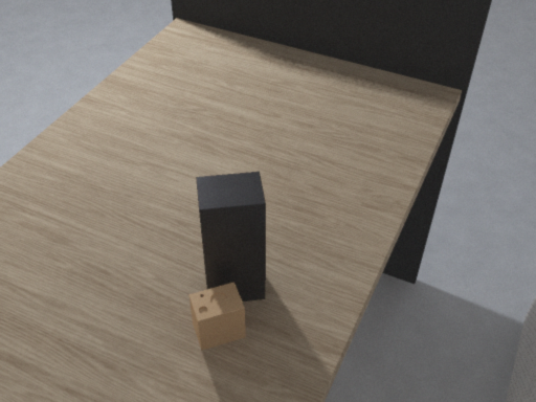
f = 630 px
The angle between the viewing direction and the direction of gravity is 46 deg.
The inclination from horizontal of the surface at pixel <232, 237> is 90 deg.
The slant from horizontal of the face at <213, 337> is 90 deg.
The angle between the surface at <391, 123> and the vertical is 90 deg.
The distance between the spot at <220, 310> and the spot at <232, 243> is 3.8 inches.
